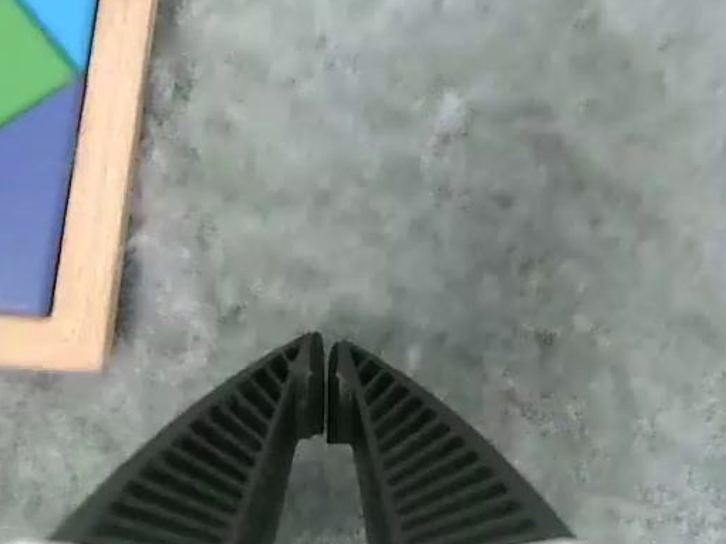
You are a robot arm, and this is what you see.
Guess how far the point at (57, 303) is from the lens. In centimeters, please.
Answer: Approximately 12.2 cm.
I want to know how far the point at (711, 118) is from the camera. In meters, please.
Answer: Close to 0.171 m.
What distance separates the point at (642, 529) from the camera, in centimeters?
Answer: 15.4 cm or so.
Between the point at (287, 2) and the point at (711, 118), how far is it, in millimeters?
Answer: My estimate is 114 mm.
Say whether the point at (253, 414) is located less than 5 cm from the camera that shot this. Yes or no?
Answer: no
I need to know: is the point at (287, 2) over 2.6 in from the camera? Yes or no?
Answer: yes
